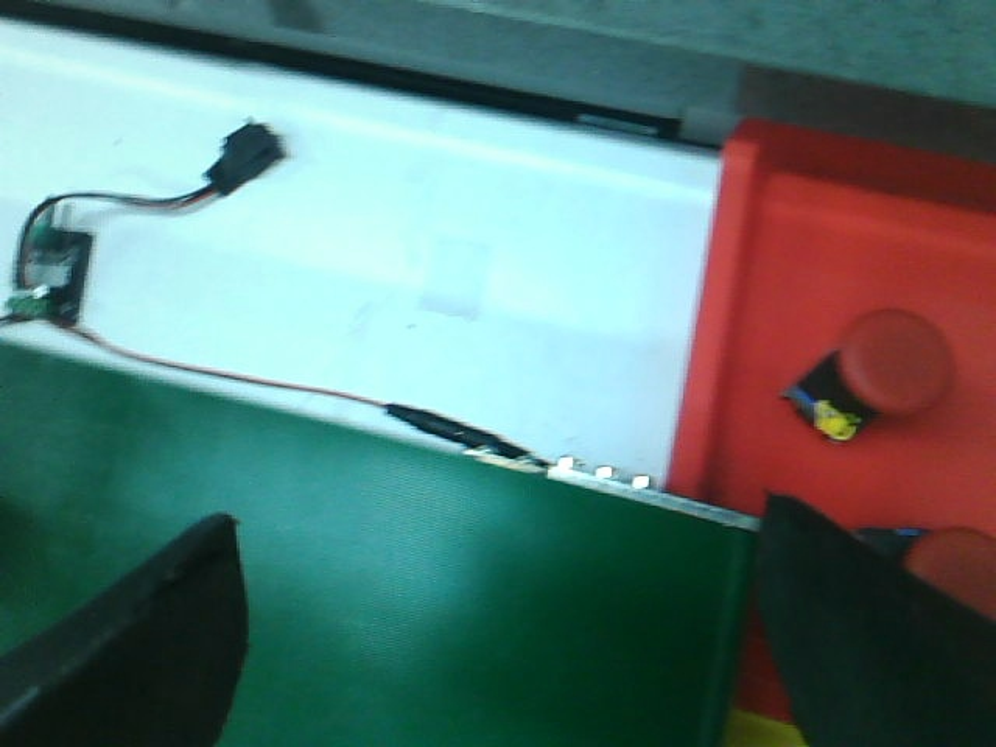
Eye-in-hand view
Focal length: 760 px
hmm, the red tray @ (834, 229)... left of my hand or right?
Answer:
right
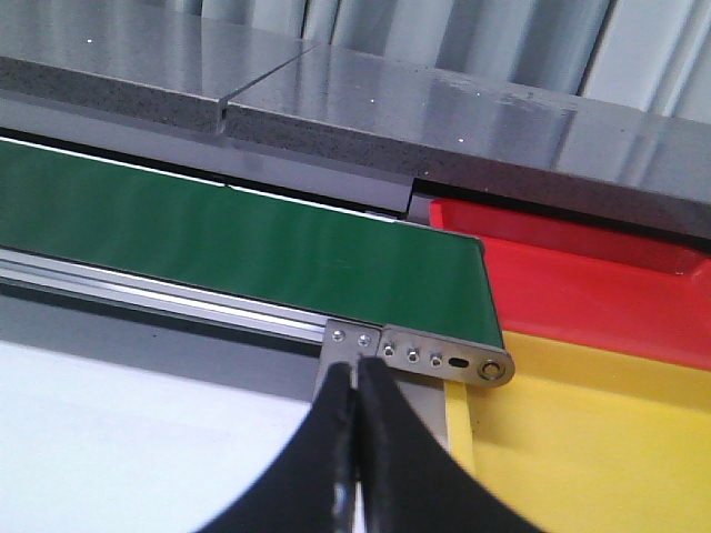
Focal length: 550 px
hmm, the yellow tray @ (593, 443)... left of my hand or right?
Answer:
right
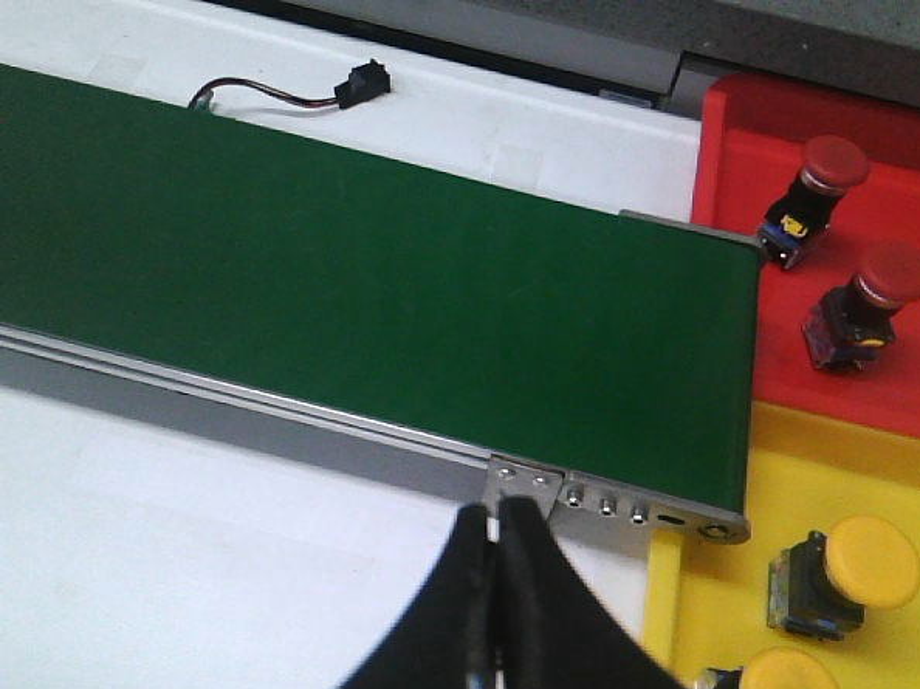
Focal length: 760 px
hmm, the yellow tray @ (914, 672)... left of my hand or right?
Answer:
right
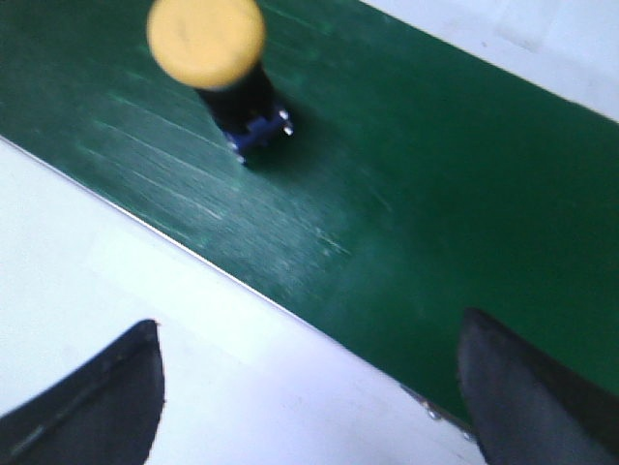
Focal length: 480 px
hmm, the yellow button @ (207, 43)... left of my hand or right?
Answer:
left
